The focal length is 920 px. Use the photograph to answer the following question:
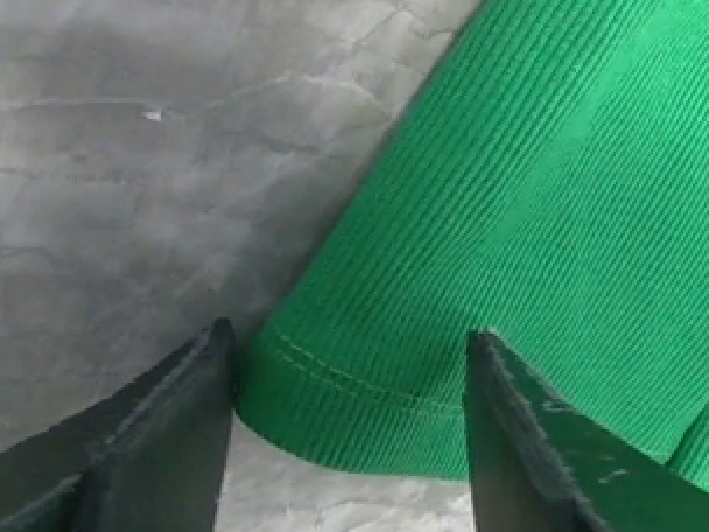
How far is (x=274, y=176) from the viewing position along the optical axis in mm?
141

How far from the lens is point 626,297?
169mm

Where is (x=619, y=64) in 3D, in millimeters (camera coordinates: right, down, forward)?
(42, -32, 142)

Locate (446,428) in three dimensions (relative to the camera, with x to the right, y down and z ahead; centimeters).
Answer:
(1.7, 2.9, 16.5)

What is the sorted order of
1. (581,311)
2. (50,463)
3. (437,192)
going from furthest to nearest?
(581,311)
(437,192)
(50,463)

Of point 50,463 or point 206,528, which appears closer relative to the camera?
point 50,463

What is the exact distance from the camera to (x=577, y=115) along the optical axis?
143 millimetres

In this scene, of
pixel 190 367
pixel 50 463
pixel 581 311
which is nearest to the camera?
pixel 50 463

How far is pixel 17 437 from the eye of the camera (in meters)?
0.148

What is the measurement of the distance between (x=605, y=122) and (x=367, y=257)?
4.6cm

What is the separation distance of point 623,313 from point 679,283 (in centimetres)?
1.3

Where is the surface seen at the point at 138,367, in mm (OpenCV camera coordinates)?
(-35, 16, 150)

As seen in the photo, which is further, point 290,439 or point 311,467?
point 311,467

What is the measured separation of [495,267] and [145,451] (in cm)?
7.4

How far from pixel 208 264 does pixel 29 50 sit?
43mm

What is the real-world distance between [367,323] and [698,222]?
6.7 cm

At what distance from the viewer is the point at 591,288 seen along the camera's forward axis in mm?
164

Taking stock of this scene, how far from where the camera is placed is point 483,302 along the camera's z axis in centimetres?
15.5

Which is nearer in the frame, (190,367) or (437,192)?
(190,367)

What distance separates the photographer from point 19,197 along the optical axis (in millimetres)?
127

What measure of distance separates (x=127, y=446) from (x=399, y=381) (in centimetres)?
6.8

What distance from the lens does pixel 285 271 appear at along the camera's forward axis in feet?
0.497

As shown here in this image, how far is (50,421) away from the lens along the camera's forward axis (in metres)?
0.149
